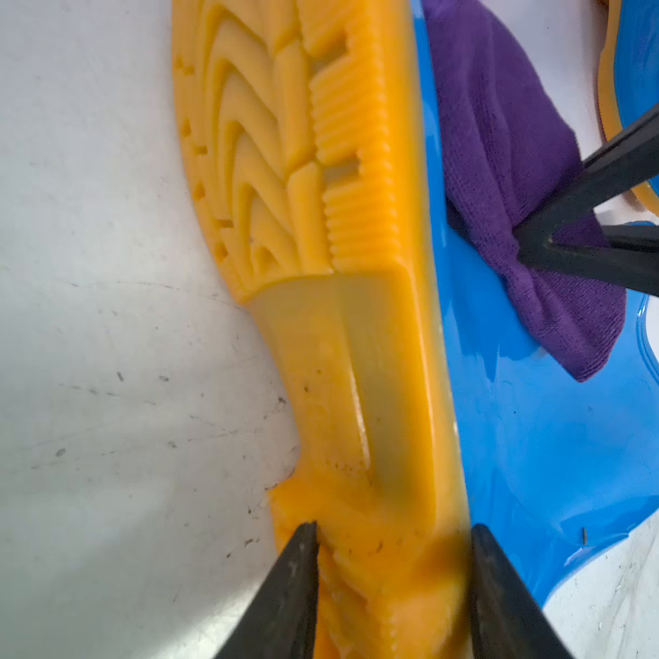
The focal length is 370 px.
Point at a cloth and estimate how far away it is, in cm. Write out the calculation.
Pixel: (510, 147)
Opposite edges: (454, 206), (582, 165)
Size in pixels = √((582 - 454)² + (206 - 165)²) = 134 px
Real size ≈ 5.3 cm
Distance = focal length × real size / size in pixels = 370 × 5.3 / 134 = 14.6 cm
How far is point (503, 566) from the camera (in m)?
0.075
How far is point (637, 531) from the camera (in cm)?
24.6
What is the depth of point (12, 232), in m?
0.091
